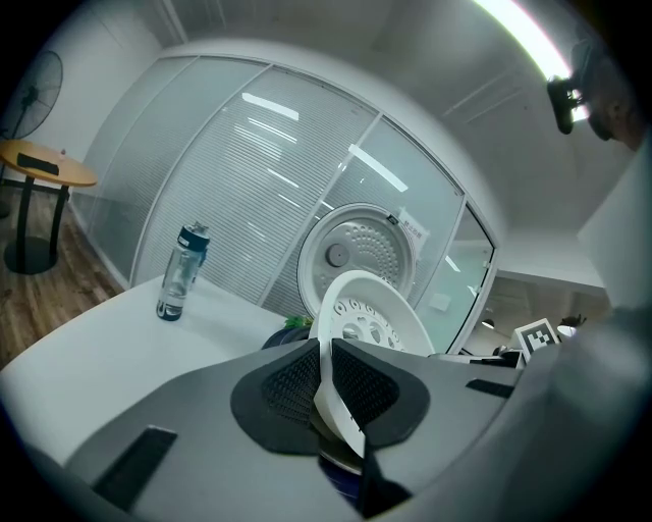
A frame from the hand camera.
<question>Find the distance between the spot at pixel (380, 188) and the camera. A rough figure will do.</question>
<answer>About 100 cm.</answer>
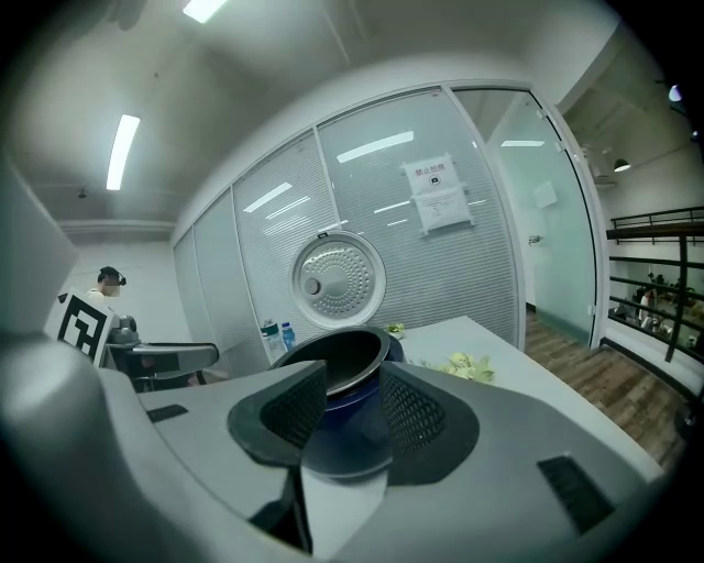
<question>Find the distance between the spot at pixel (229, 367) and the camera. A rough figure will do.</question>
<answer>About 187 cm.</answer>
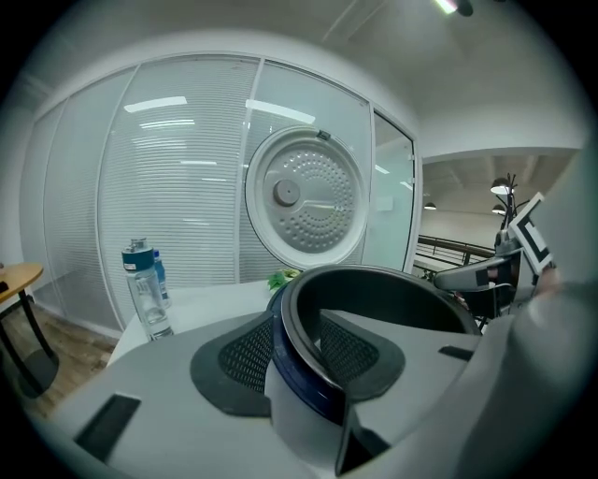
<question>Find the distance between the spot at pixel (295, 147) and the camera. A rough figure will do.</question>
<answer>About 22 cm.</answer>
